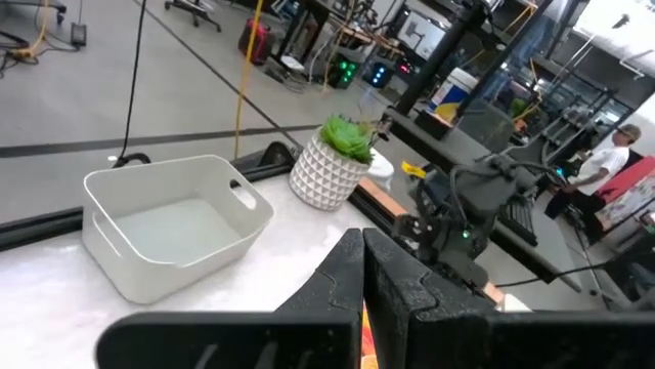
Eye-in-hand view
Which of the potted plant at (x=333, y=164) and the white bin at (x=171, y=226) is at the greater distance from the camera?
Farther: the potted plant
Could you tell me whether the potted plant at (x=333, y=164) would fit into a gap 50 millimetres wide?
No
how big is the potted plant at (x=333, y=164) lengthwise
I'd say 19.2 centimetres.
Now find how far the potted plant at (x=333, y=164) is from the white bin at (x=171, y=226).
It's about 29.6 centimetres.
